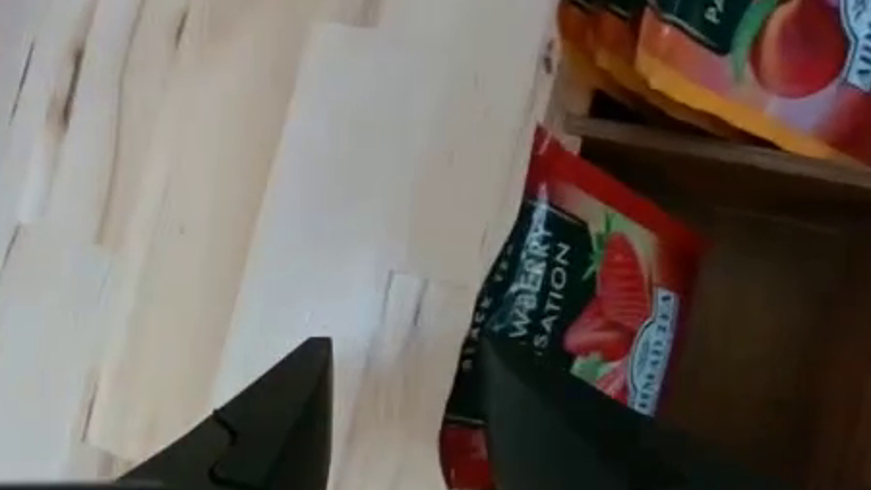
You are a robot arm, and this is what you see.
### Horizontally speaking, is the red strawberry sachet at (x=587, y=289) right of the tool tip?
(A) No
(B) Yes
(B)

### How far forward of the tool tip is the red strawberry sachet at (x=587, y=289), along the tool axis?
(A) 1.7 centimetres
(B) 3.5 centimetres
(A)

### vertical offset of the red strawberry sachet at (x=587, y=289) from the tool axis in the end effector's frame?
Up: 0.8 centimetres

